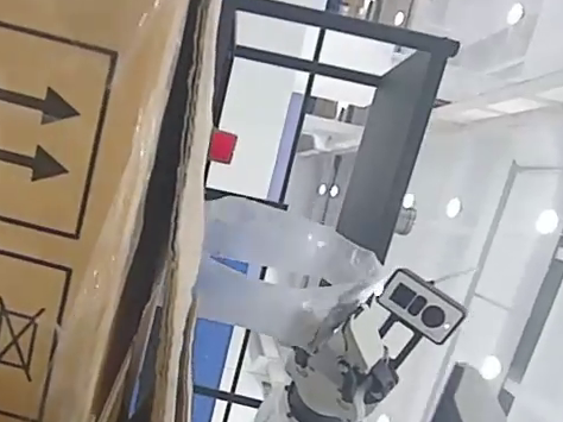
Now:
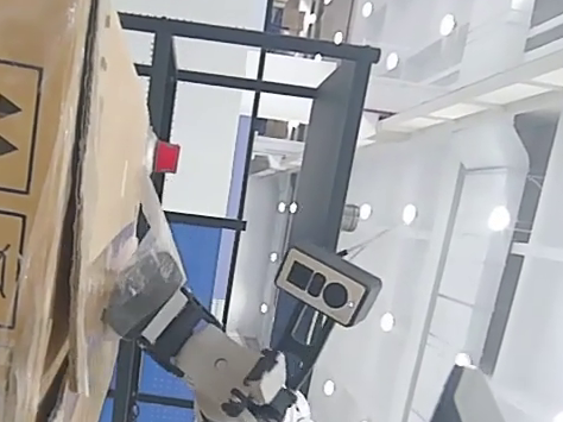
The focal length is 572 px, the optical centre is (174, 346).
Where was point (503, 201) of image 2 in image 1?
[553, 204]
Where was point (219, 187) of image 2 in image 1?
[264, 168]
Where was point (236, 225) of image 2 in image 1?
[276, 207]
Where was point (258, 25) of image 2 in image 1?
[321, 2]
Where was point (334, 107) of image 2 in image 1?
[399, 99]
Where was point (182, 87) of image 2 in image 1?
[238, 64]
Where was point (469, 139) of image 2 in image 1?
[525, 136]
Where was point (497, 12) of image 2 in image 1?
out of view
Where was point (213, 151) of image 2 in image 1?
[263, 133]
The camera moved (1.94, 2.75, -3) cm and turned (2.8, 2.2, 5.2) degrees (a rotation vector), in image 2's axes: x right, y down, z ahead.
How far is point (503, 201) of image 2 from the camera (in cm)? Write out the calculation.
Same point in image 1: (553, 204)
Lens distortion: too large to triangulate
Depth ≈ 510.4 cm
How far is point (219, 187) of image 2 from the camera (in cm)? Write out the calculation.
Same point in image 1: (264, 168)
Lens distortion: small
Corrected for the turn = (264, 168) rotated by (-2.8, -2.2, -5.2) degrees = (226, 193)
Parallax in x = 226 − 219 = 7 px, too small to triangulate
Depth ≈ 300.2 cm
